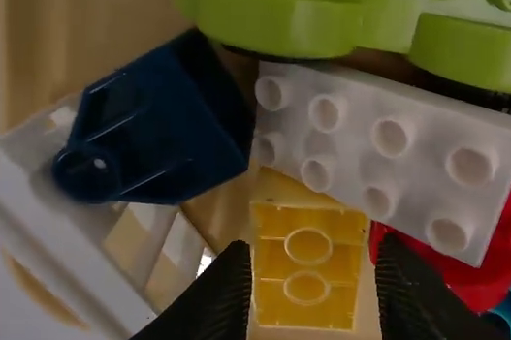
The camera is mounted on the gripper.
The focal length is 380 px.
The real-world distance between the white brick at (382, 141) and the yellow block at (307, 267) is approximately 4.5 centimetres.
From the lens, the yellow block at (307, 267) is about 10.4 centimetres away.
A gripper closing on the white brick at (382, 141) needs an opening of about 3.1 centimetres.
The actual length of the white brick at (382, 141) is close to 5.8 centimetres.
